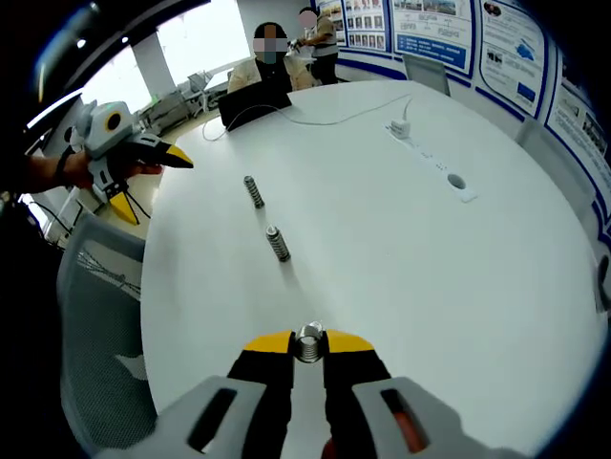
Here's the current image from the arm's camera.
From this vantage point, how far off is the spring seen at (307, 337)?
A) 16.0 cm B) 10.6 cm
B
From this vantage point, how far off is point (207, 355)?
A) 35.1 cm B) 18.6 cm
B
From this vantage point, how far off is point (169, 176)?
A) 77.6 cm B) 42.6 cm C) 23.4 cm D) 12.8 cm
B
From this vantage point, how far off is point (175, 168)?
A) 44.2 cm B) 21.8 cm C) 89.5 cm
A
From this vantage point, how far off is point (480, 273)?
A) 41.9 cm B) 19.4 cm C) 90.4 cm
B
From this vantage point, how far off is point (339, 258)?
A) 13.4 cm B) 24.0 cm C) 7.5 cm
B
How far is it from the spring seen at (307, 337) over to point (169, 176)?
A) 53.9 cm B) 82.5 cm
A
